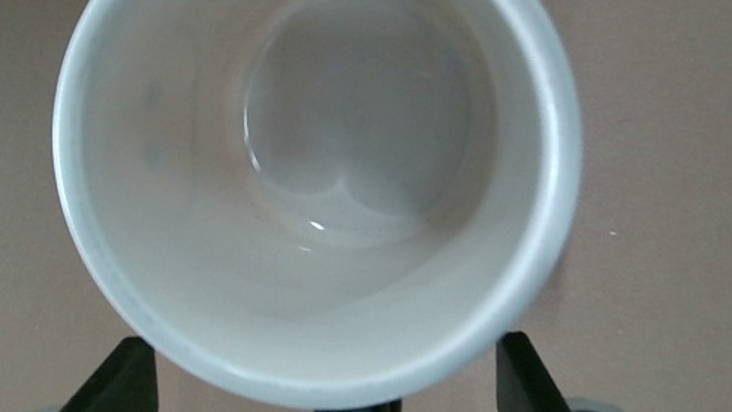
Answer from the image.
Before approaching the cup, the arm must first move 0.5 centimetres to the left and 5.6 centimetres up.
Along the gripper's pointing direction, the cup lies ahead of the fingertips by 3.3 centimetres.
